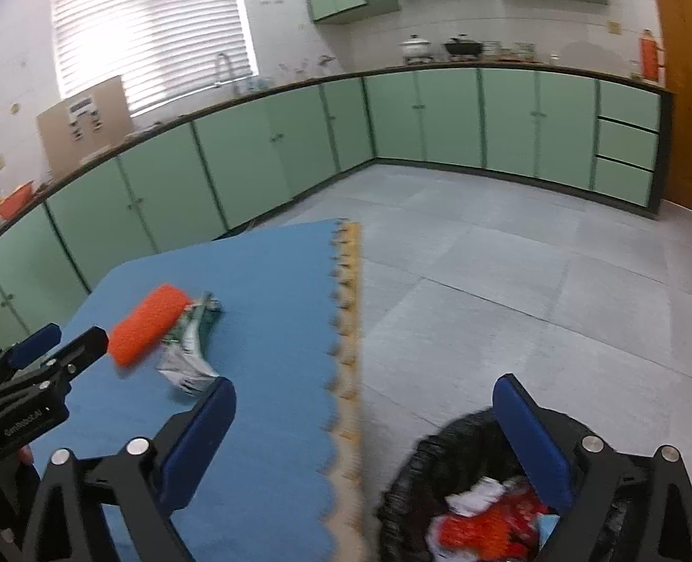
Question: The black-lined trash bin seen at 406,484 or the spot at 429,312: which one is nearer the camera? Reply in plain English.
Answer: Of the black-lined trash bin seen at 406,484 and the spot at 429,312, nearest the camera position is the black-lined trash bin seen at 406,484.

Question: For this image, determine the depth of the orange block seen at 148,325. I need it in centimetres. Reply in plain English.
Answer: From where the picture was taken, the orange block seen at 148,325 is about 32.0 centimetres away.

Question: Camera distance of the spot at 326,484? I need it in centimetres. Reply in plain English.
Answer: The camera sees the spot at 326,484 at a depth of 18.2 centimetres.

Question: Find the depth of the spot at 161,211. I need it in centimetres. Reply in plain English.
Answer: The camera sees the spot at 161,211 at a depth of 139.8 centimetres.

